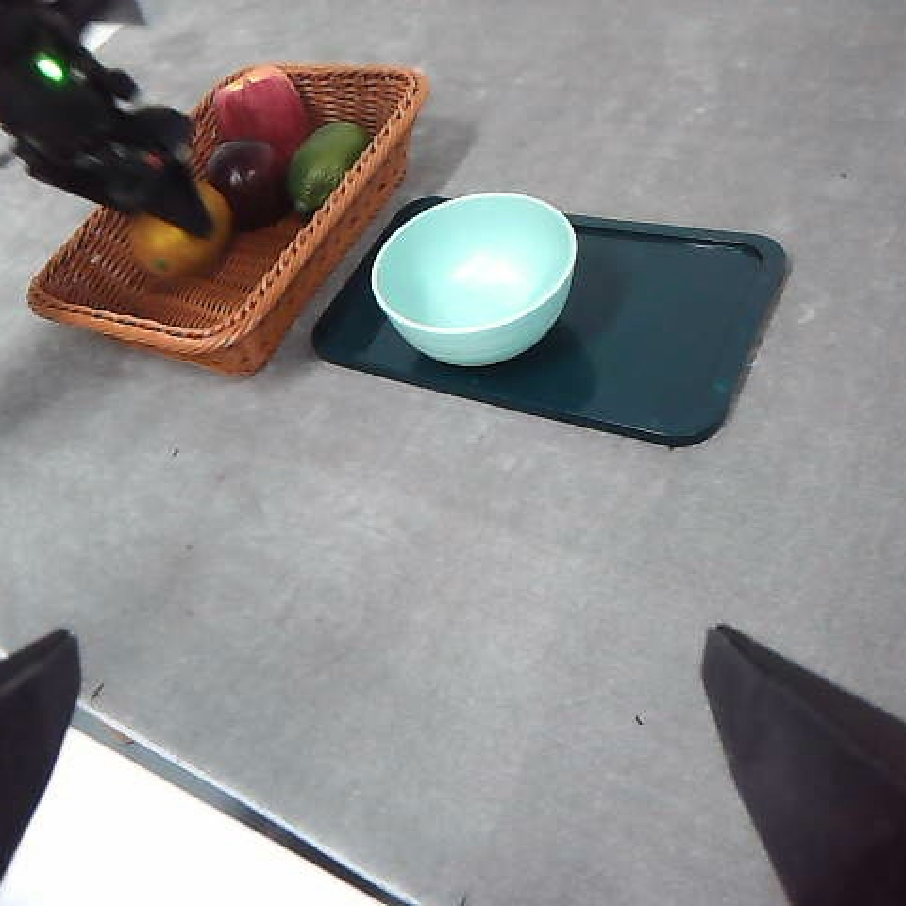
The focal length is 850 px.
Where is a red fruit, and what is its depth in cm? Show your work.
Location: (259, 104)
Edges: (215, 91), (309, 126)
Size in pixels = sqrt((309 - 215)^2 + (126 - 91)^2) = 100 px
True size ≈ 7.7 cm
Depth = focal length * true size / size in pixels = 850 * 7.7 / 100 = 65.5 cm
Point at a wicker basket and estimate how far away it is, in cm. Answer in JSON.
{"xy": [87, 268], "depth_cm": 60.6}
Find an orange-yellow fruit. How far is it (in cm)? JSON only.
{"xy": [172, 253], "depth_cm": 59.8}
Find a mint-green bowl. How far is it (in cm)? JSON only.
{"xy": [474, 278], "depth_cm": 54.4}
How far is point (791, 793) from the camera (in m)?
0.10
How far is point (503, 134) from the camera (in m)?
0.66
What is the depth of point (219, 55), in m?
0.87
